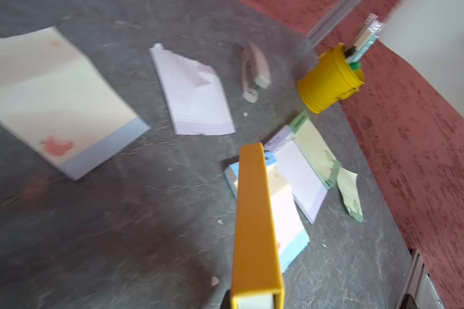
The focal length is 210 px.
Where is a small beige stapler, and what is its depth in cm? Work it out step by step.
Position in the image: (254, 60)
Edges: (255, 45), (257, 99)
Size in pixels = √((257 − 255)² + (99 − 45)²) = 54 px
True size ≈ 9.1 cm
Depth = focal length × true size / size in pixels = 210 × 9.1 / 54 = 35.4 cm
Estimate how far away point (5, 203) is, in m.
0.15
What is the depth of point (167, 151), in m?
0.24
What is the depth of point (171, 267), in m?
0.20
